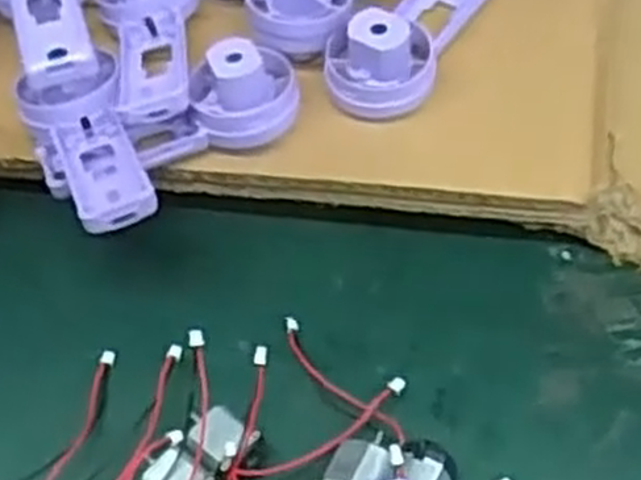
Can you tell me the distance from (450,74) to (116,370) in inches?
6.33

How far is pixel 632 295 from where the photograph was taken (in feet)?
1.186

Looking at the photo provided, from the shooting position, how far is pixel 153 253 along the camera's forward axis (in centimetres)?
38.3

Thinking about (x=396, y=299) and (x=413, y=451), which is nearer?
(x=413, y=451)

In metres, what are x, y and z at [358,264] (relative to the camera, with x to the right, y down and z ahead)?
(0.014, 0.009, 0.376)

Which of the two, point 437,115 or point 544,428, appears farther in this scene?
point 437,115

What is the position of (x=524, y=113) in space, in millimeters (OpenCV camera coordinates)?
(74, -46, 370)

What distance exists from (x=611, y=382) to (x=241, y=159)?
0.489 ft

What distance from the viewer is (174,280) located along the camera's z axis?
375 millimetres

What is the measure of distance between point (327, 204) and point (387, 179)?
2.5 cm

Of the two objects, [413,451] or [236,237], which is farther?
[236,237]

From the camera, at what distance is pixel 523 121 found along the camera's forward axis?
0.369 m

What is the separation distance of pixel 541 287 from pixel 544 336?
0.065 ft

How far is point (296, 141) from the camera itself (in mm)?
367

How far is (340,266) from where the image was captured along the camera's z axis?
375 mm

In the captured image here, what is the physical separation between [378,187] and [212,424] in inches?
3.96

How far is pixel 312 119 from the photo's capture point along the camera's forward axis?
372 millimetres

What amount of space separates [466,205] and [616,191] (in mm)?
58

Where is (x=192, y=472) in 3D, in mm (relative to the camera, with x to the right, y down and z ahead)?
(-40, 73, 320)

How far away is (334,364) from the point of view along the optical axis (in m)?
0.352

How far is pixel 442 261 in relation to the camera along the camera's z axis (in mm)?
376
